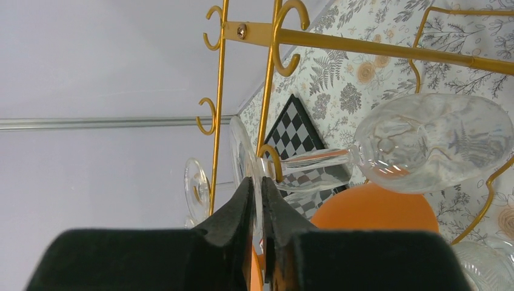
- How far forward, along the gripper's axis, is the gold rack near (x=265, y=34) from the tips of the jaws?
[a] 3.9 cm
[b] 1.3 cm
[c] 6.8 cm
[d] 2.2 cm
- [c] 6.8 cm
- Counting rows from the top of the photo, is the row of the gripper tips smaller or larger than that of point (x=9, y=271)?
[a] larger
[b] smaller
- [b] smaller
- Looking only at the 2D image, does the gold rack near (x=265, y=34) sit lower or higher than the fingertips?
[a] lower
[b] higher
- [b] higher
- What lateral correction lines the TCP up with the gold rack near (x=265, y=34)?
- 0.4 cm to the right
